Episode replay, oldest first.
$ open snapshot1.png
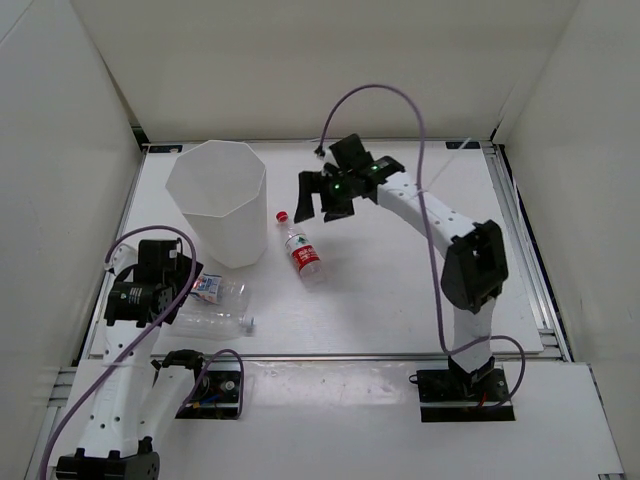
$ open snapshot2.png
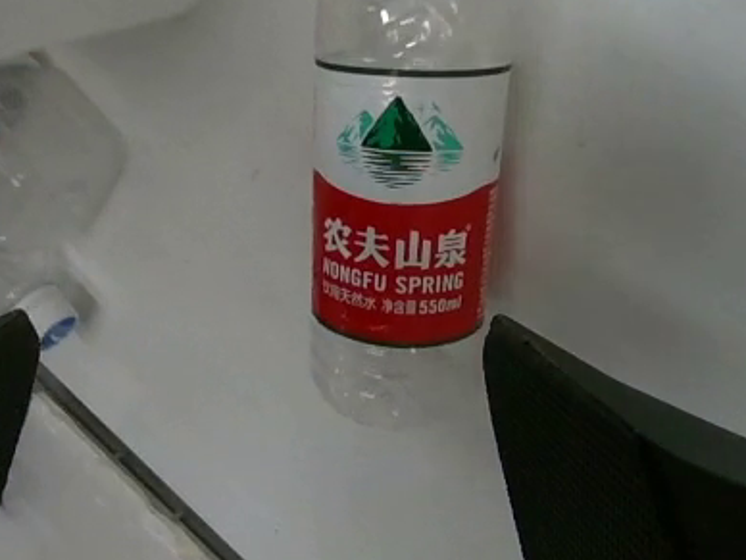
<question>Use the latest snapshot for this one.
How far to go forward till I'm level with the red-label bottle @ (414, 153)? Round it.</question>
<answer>Approx. 0.08m.</answer>
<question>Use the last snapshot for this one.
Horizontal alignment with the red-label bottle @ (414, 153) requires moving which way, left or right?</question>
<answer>It's right for the red-label bottle @ (414, 153).</answer>
